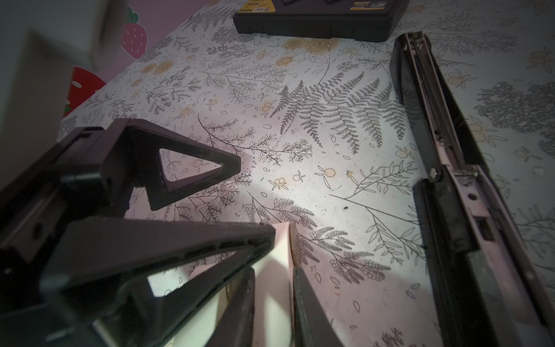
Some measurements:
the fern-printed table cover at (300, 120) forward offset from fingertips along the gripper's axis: 13.7 cm
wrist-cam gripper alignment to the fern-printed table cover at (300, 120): Right 2.9 cm, up 3.9 cm
